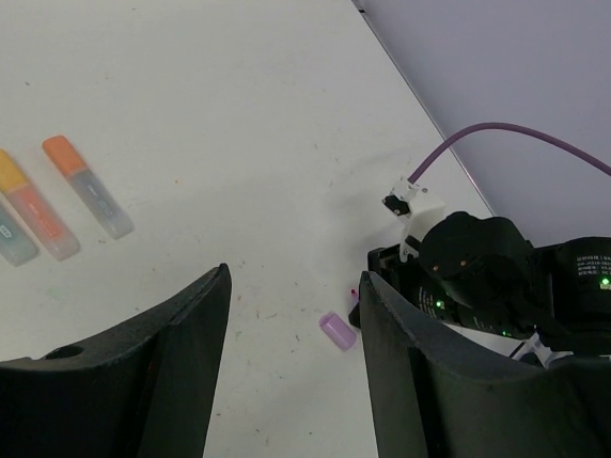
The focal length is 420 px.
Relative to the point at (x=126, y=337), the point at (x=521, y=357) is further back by 0.522 metres.
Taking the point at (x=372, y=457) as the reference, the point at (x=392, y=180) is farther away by 0.202 metres.
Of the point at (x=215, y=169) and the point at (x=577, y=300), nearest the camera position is the point at (x=577, y=300).
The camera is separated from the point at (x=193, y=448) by 0.109 metres.
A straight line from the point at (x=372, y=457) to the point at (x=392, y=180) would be 0.385 metres long.
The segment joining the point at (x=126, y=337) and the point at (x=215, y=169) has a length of 0.440 metres.
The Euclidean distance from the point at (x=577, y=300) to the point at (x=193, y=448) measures 0.292 metres.
